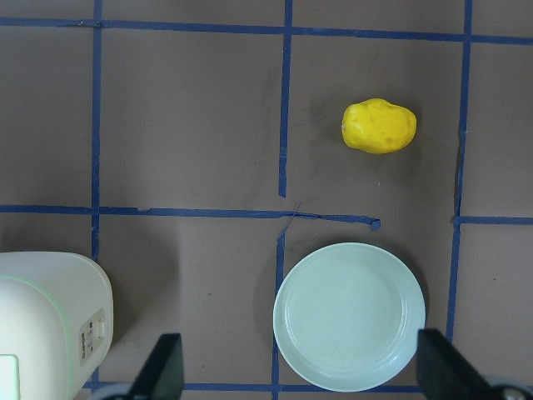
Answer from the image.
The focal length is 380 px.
Operator: What's the distance between the gripper's fingertips and the cooker @ (47,326)? Tell me briefly.
Robot: Approximately 28.8 cm.
